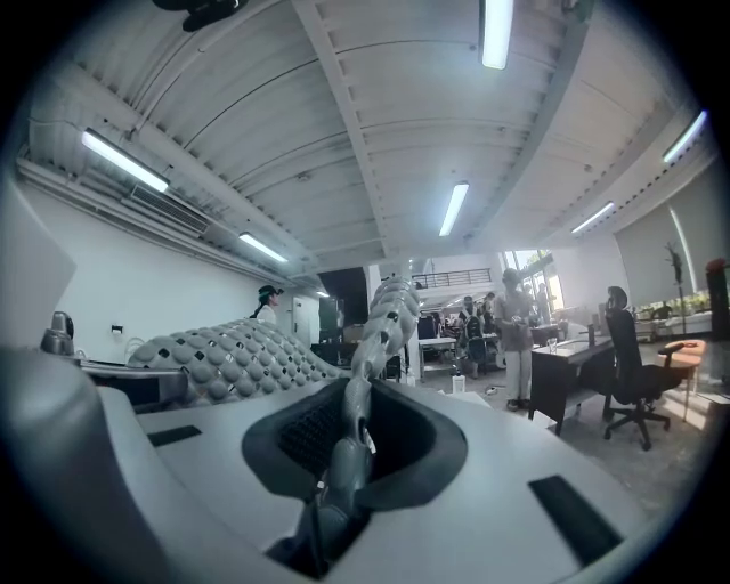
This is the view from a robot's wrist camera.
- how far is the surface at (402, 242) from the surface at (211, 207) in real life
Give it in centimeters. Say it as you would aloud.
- Three hundred thirty-seven centimetres.
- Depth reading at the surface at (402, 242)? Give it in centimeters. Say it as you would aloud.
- Three hundred forty-five centimetres.
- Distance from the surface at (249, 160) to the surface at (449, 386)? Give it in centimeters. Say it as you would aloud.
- Four hundred fourteen centimetres.
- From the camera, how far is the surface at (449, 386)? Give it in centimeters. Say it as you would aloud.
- Two hundred fifty-four centimetres.
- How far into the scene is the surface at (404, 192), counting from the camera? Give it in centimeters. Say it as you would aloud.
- Two hundred five centimetres.
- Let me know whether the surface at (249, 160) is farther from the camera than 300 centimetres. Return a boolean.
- False
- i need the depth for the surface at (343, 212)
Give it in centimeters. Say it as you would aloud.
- Two hundred forty-three centimetres.
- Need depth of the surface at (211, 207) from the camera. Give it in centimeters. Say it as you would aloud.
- One hundred seventy-nine centimetres.
